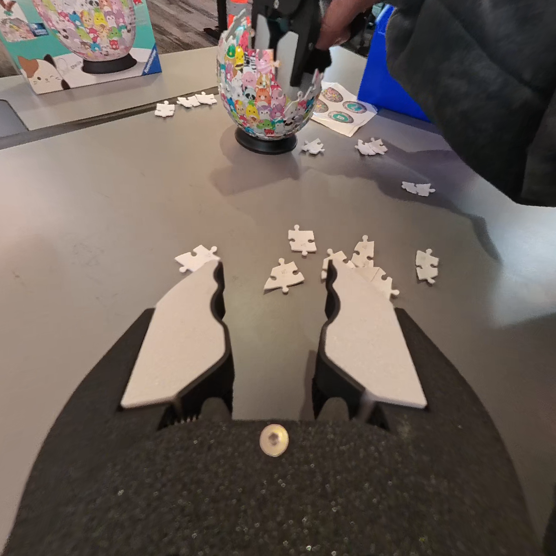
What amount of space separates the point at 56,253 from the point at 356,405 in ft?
0.879

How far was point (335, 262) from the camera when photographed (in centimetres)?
12.0

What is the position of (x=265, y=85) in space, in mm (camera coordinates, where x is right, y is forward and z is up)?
(-13, 241, 198)

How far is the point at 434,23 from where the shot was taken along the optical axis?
0.212 metres

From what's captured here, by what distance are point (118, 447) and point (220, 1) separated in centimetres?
326.1

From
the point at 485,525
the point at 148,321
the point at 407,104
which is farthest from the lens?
the point at 407,104

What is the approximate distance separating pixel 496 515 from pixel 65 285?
267 millimetres

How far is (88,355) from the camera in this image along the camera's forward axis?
16.9 cm

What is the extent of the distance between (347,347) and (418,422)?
25mm

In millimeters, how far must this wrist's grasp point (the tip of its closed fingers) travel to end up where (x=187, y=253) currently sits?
116

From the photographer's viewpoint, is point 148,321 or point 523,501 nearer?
point 523,501

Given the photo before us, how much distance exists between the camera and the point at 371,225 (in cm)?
27.5

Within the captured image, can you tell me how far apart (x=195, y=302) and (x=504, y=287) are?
1.033 feet

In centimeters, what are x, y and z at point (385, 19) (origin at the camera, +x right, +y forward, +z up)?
(18.8, 40.7, 45.0)

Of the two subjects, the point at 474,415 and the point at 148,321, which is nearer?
the point at 474,415

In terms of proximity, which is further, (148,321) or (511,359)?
(511,359)

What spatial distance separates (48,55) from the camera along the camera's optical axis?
1.024ft

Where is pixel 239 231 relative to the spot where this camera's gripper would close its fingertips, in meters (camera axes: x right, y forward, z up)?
(-0.040, 0.103, 0.039)

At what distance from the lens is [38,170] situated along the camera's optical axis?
256mm

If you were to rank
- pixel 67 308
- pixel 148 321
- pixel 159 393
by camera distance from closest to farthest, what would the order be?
1. pixel 159 393
2. pixel 148 321
3. pixel 67 308

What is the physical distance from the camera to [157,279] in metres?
0.207

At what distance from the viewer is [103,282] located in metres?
0.199

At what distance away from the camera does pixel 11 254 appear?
20.2cm

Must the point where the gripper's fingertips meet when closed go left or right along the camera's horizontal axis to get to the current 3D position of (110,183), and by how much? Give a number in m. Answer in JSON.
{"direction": "left", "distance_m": 0.185}

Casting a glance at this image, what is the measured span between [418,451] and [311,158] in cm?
34.8

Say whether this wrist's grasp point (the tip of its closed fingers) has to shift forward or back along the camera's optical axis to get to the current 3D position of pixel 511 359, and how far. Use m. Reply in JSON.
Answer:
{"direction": "forward", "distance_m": 0.063}

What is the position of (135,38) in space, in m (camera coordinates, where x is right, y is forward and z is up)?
(-0.218, 0.359, 0.368)
